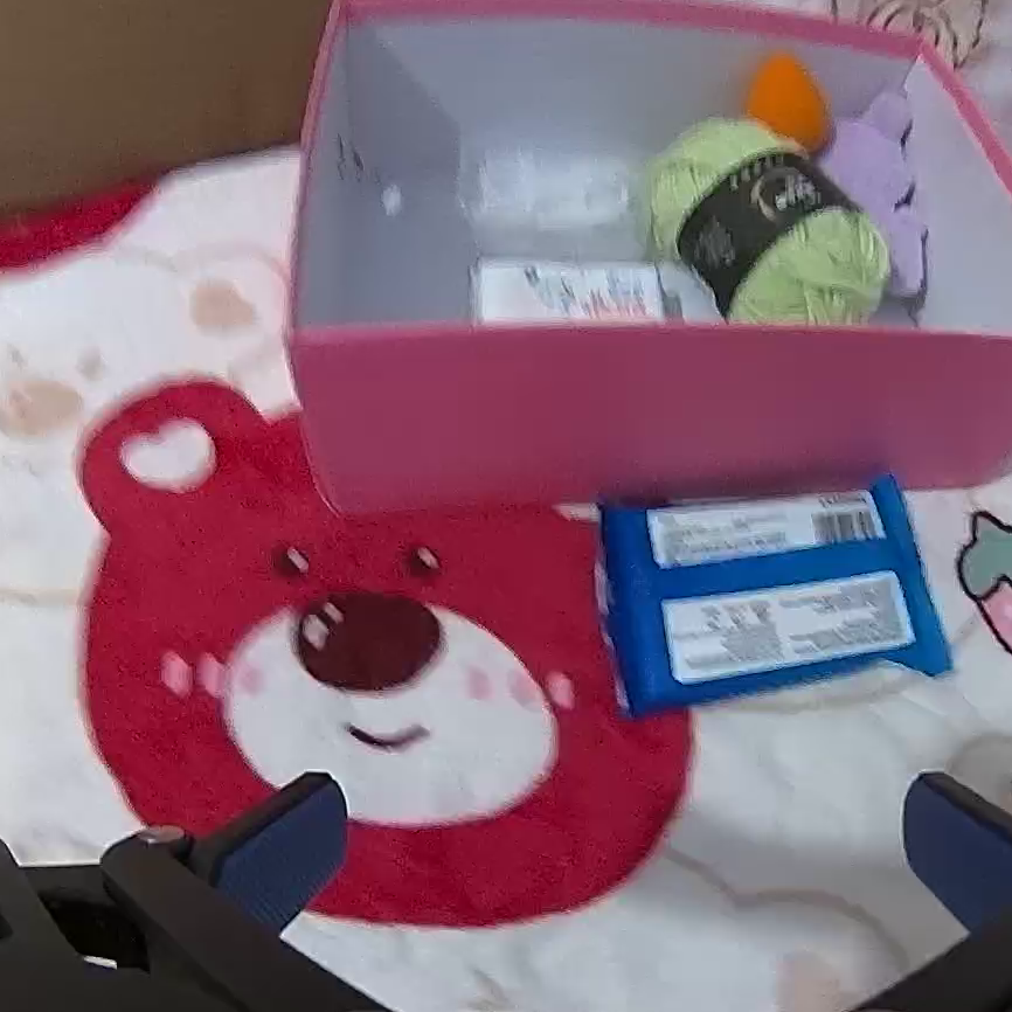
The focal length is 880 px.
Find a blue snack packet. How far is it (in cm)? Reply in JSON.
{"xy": [721, 598], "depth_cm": 32.4}
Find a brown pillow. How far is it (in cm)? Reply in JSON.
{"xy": [117, 39], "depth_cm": 31.1}
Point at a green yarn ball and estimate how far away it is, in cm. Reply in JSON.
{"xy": [825, 271], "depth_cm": 33.0}
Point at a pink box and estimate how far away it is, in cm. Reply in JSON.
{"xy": [435, 91], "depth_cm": 35.7}
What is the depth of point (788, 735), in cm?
31.8
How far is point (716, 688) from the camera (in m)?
0.31
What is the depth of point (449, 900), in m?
0.27
